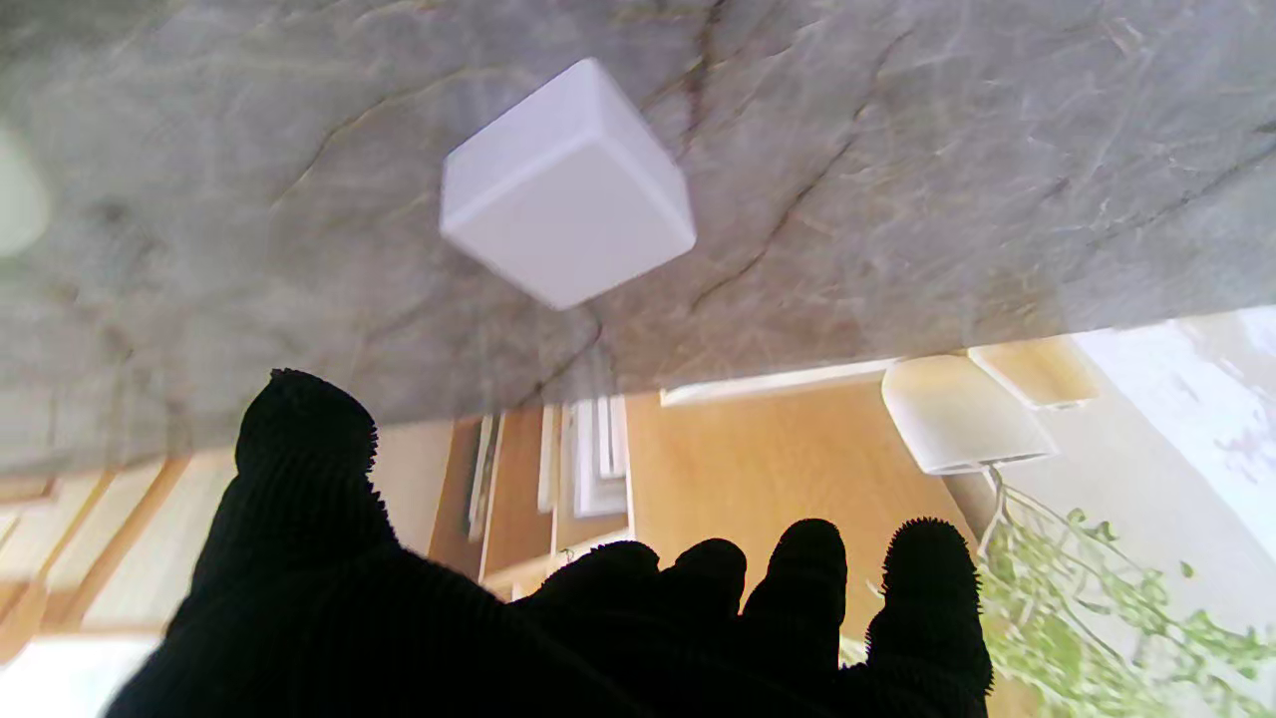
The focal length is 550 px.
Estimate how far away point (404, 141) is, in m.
0.165
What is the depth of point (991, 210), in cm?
22.0
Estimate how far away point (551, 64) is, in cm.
14.8
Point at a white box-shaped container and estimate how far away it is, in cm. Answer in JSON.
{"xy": [564, 185], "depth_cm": 15.0}
